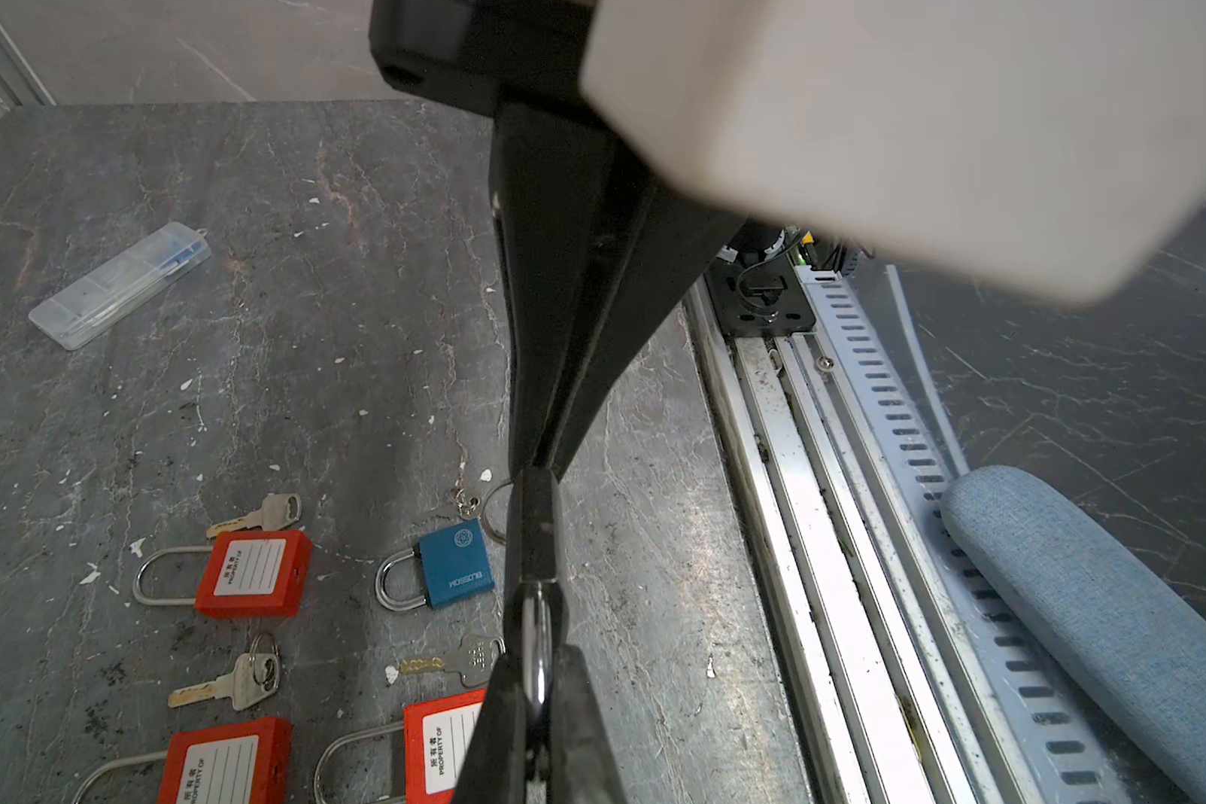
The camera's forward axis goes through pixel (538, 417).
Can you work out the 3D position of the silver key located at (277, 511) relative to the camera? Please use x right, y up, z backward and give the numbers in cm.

(-15.6, -6.3, -30.2)

